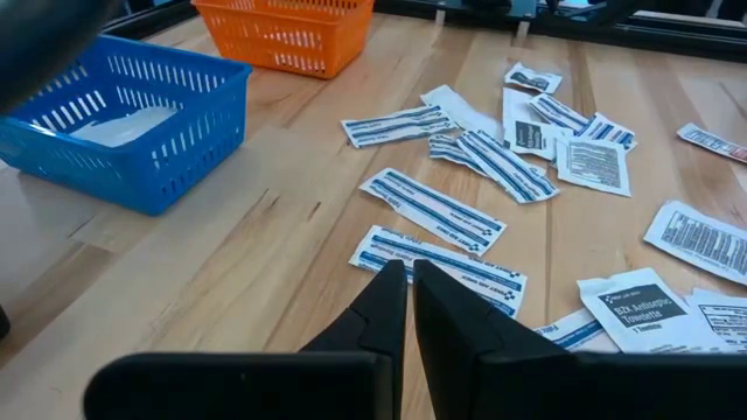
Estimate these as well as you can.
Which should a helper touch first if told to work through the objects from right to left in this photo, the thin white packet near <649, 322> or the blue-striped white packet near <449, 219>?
The thin white packet
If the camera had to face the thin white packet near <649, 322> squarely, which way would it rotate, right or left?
Right
